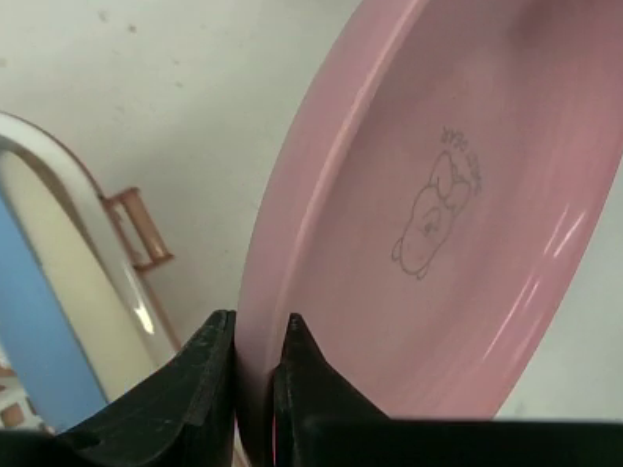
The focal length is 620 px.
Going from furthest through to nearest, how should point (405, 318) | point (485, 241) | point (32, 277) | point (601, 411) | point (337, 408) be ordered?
point (601, 411)
point (32, 277)
point (485, 241)
point (405, 318)
point (337, 408)

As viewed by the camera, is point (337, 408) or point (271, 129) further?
point (271, 129)

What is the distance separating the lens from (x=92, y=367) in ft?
0.92

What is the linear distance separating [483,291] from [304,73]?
1.033 ft

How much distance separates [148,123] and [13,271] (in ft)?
0.81

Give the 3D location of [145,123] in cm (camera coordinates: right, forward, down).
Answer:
(-13.2, 48.5, -8.7)

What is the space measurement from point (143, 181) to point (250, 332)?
0.39 metres

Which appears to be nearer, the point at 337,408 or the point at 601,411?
the point at 337,408

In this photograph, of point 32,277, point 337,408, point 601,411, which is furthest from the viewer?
point 601,411

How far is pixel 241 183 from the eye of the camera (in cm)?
48.2

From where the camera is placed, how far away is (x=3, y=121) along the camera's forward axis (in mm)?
310

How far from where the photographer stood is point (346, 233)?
15.7cm

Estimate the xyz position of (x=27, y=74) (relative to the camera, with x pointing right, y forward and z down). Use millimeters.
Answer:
(-228, 485, -128)

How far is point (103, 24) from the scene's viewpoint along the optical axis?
49.9cm

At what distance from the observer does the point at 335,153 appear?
9.9 cm

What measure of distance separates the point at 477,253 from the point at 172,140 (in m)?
0.32

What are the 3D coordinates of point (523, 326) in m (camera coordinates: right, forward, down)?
(0.085, 0.250, 0.037)

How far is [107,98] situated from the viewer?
0.49m

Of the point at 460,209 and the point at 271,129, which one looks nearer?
the point at 460,209

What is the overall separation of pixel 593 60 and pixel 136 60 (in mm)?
376

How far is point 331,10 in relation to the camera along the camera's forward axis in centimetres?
51.7

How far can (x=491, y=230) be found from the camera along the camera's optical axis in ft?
0.75

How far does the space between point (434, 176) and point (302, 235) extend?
0.306ft
